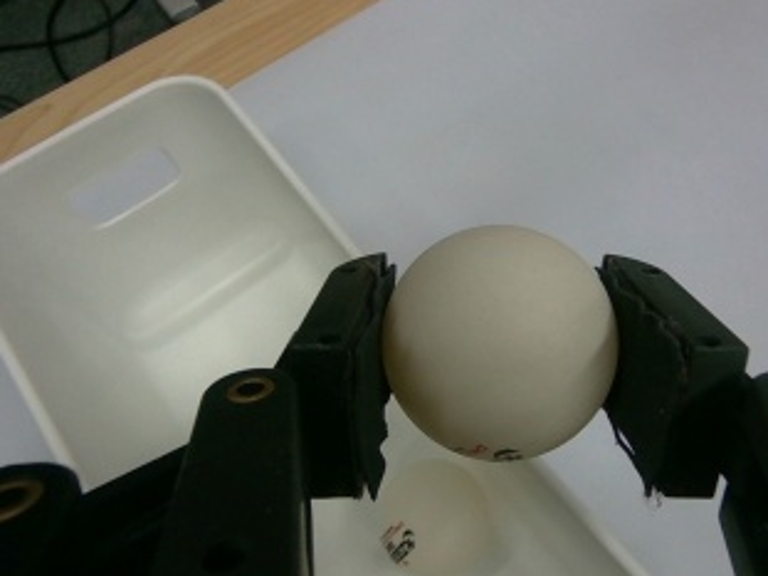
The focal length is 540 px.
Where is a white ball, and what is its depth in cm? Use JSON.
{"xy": [500, 334], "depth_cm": 7.7}
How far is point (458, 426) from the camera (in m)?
0.082
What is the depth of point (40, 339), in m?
0.176
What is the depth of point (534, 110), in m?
0.299
